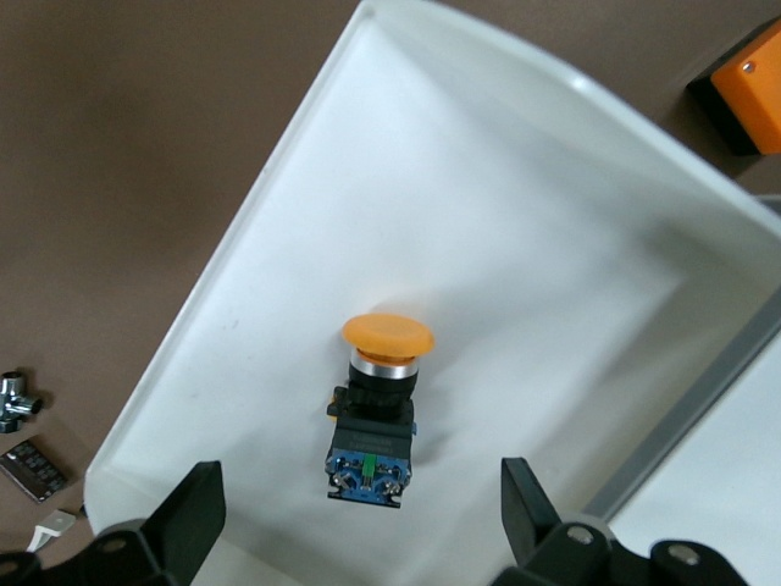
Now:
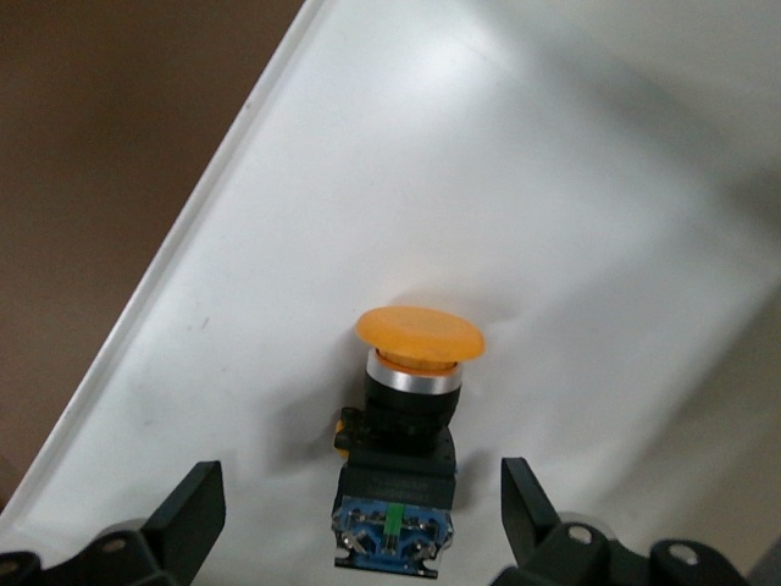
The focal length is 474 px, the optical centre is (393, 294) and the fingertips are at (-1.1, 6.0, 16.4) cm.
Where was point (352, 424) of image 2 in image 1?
[341, 398]
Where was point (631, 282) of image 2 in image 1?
[555, 298]
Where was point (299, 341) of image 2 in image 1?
[303, 336]
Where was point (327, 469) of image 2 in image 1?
[322, 429]
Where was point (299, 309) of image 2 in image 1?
[303, 314]
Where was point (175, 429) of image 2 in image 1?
[213, 400]
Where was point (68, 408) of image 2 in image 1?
[140, 384]
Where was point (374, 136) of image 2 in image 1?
[358, 189]
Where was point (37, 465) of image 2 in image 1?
[118, 424]
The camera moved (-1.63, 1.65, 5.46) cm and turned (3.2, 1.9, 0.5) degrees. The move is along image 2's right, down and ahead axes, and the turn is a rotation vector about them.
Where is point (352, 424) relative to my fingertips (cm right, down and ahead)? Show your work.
Same point in image 1: (341, 398)
Lens distortion: small
Corrected for the turn = (341, 398) rotated by (-3.2, -1.9, -0.5) degrees = (325, 427)
Disparity in x = 325 − 352 = -27 px
Pixels from centre = 325 − 393 = -68 px
Depth = (focal length × move right − pixels from centre × move ahead) / disparity = (474 × (-1.63) − (-68) × 5.46) / (-27) = (-772.62 − (-371.28)) / (-27) = -401.34 / (-27) = 14.9 cm
Right of the camera = (x − centre x) × depth / focal length = (352 − 393) × 14.9 / 474 = -1.3 cm
Down from the camera = (y − centre y) × depth / focal length = (424 − 294) × 14.9 / 474 = 4.1 cm
Offset = (right, down, depth) − fingertips = (-1.3, 4.1, 14.9) − (-1.1, 6.0, 16.4) = (-0.2, -1.9, -1.5) cm
Would the fingertips close on that exact spot? no
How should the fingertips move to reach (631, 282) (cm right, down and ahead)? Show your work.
Same point in image 1: (555, 298)
Lens distortion: small
Corrected for the turn = (555, 298) rotated by (-3.2, -1.9, -0.5) degrees = (538, 323)
Disparity in x = 538 − 631 = -93 px
Pixels from centre = 538 − 393 = 145 px
Depth = (focal length × move right − pixels from centre × move ahead) / disparity = (474 × (-1.63) − 145 × 5.46) / (-93) = (-772.62 − 791.7) / (-93) = -1564.32 / (-93) = 16.8 cm
Right of the camera = (x − centre x) × depth / focal length = (631 − 393) × 16.8 / 474 = 8.4 cm
Down from the camera = (y − centre y) × depth / focal length = (282 − 294) × 16.8 / 474 = -0.4 cm
Offset = (right, down, depth) − fingertips = (8.4, -0.4, 16.8) − (-1.1, 6.0, 16.4) = (9.5, -6.4, 0.4) cm
Would the fingertips close on that exact spot? no
